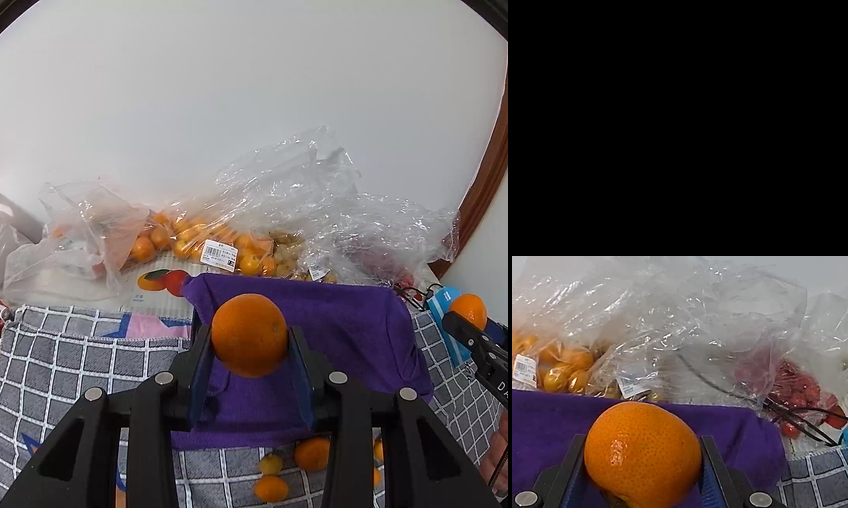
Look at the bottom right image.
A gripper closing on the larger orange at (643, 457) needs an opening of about 4.1 cm.
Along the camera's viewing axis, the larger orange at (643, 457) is 9.1 cm out.
